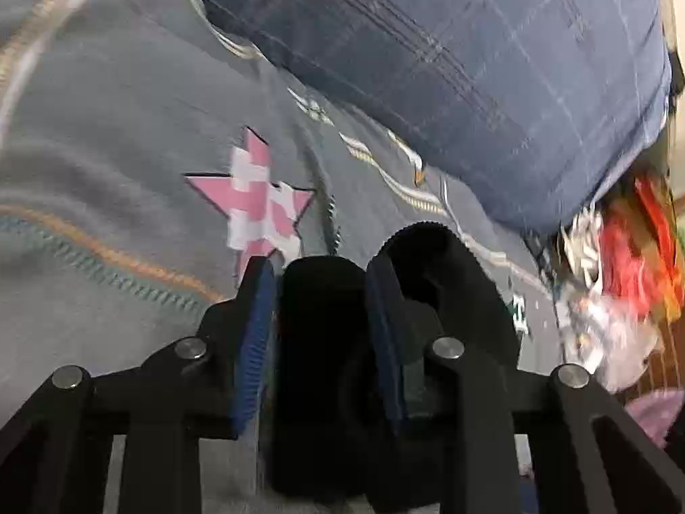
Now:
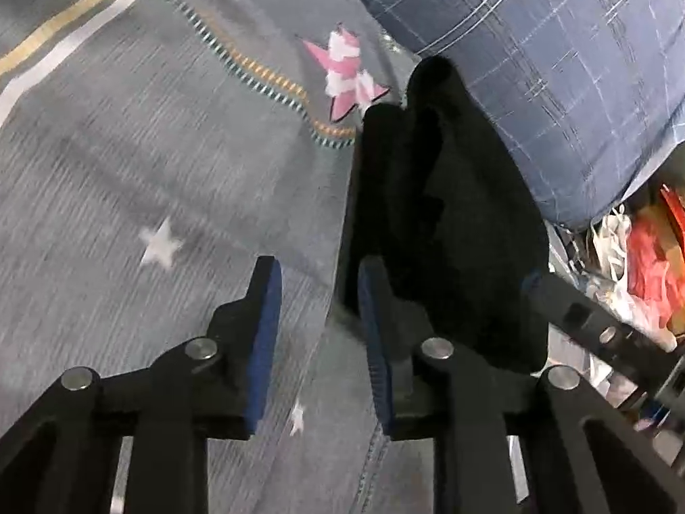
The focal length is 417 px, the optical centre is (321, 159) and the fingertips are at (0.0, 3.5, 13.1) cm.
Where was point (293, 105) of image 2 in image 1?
[187, 302]
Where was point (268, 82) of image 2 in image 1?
[150, 280]
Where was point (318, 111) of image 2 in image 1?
[219, 287]
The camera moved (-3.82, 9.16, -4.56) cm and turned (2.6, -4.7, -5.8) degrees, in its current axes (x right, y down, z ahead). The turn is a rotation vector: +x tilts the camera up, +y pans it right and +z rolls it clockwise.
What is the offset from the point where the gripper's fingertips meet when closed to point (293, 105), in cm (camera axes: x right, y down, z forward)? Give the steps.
Same point in image 1: (187, 302)
Lens distortion: large, but it has little effect on this depth
Corrected for the turn = (187, 302) rotated by (-2.6, 4.7, 5.8) degrees = (208, 307)
Shift in y = 307 - 105 = 202 px
Pixels from centre = 307 - 159 = 148 px
Depth = (focal length × move down - pixels from centre × move ahead) / shift = (417 × 9.16 - 148 × (-4.56)) / 202 = (3819.72 - (-674.88)) / 202 = 4494.6 / 202 = 22.3 cm
Right of the camera = (x - centre x) × depth / focal length = (293 - 321) × 22.3 / 417 = -1.5 cm
Down from the camera = (y - centre y) × depth / focal length = (105 - 159) × 22.3 / 417 = -2.9 cm
Offset = (right, down, depth) - fingertips = (-1.5, -2.9, 22.3) - (0.0, 3.5, 13.1) = (-1.5, -6.4, 9.2) cm
Between the fingers? no
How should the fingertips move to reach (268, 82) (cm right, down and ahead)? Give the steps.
Same point in image 1: (150, 280)
Lens distortion: large, but it has little effect on this depth
Corrected for the turn = (150, 280) rotated by (-2.6, 4.7, 5.8) degrees = (175, 281)
Shift in y = 281 - 82 = 199 px
Pixels from centre = 281 - 159 = 122 px
Depth = (focal length × move down - pixels from centre × move ahead) / shift = (417 × 9.16 - 122 × (-4.56)) / 199 = (3819.72 - (-556.32)) / 199 = 4376.04 / 199 = 22.0 cm
Right of the camera ≈ -2.9 cm
Down from the camera ≈ -4.2 cm
Offset = (right, down, depth) - fingertips = (-2.9, -4.2, 22.0) - (0.0, 3.5, 13.1) = (-2.9, -7.7, 8.9) cm
Between the fingers? no
